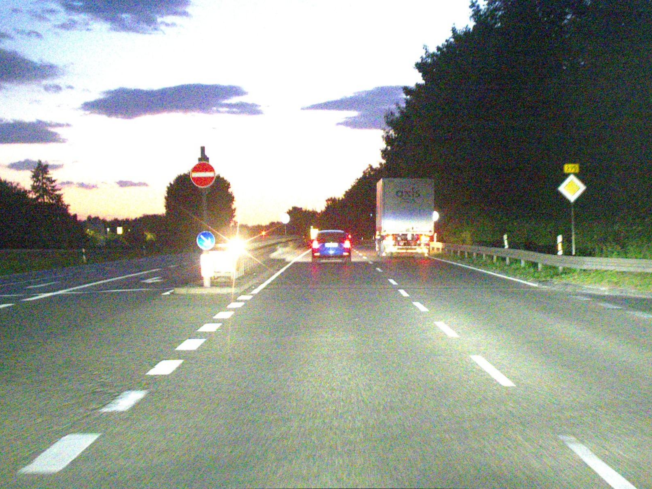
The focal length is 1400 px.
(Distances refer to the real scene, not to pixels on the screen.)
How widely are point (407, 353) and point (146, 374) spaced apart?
389 cm

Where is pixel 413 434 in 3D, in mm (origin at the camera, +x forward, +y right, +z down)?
(11021, 689, 1489)

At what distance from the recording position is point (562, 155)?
53685 mm

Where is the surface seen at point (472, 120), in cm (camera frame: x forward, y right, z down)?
(5653, 594, -499)

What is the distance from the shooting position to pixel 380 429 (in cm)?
1135

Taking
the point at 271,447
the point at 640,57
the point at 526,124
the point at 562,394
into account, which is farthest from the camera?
the point at 526,124

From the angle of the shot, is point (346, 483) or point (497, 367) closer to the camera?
point (346, 483)

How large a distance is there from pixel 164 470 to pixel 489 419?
3500 mm

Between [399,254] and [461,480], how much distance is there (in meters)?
58.5

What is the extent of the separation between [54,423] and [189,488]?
3176mm

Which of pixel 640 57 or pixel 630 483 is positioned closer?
pixel 630 483

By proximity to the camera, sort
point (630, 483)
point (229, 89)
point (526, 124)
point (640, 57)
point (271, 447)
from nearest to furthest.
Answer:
point (630, 483) → point (271, 447) → point (229, 89) → point (640, 57) → point (526, 124)

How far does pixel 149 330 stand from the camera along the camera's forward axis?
2276 cm

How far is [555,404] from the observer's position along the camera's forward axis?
42.2 ft

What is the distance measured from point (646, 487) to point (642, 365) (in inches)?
313

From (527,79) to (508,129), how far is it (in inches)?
167

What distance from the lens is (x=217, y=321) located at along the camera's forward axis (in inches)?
976

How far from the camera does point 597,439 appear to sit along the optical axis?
1077cm

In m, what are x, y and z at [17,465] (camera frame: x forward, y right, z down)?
(9.63, -2.12, 1.51)

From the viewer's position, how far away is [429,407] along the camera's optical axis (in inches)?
501

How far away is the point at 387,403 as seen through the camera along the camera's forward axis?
13.0 meters

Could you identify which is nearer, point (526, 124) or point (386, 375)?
point (386, 375)

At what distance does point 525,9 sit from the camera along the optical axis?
59.3 metres
